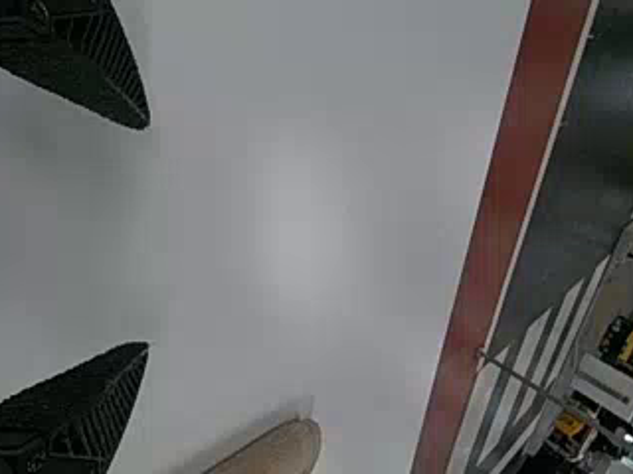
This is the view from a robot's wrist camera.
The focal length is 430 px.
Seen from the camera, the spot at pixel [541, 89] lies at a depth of 240.0 centimetres.
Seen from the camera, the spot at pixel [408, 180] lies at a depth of 38.9 centimetres.
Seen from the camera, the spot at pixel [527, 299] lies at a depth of 378.6 centimetres.
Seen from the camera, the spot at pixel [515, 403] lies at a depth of 520.6 centimetres.
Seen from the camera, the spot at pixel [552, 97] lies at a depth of 254.7 centimetres.
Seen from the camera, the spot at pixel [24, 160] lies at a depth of 19.5 centimetres.
